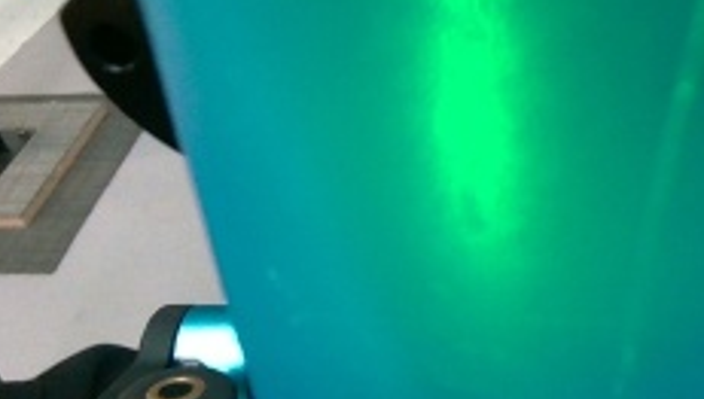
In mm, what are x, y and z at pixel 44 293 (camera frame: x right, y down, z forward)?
(-568, 179, 1311)

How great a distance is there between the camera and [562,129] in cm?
3.9

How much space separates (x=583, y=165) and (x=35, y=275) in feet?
4.794

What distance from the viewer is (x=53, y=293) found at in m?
1.308

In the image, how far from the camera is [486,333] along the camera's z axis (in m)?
0.048

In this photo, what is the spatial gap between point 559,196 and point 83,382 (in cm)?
37.2

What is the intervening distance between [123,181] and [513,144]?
1606mm

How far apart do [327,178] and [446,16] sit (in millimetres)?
14

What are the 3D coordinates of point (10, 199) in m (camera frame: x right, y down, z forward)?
(-0.724, 0.003, 1.526)

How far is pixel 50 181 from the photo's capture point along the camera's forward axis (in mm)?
1570

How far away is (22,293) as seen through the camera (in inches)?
51.96

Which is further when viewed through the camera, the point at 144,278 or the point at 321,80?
the point at 144,278

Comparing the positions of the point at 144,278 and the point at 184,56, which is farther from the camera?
the point at 144,278

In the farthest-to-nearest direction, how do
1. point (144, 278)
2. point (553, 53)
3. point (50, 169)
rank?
1. point (50, 169)
2. point (144, 278)
3. point (553, 53)

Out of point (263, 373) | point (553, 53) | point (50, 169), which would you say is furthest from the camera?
point (50, 169)

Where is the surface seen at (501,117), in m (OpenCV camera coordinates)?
(0.009, -0.005, 0.040)

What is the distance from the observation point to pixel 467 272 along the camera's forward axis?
46mm

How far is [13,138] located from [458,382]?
1860 millimetres

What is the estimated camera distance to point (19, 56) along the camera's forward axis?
2115 mm

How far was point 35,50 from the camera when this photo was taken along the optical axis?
214.2 centimetres

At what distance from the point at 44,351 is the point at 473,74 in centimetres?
130.3

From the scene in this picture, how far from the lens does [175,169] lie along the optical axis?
157.2 centimetres
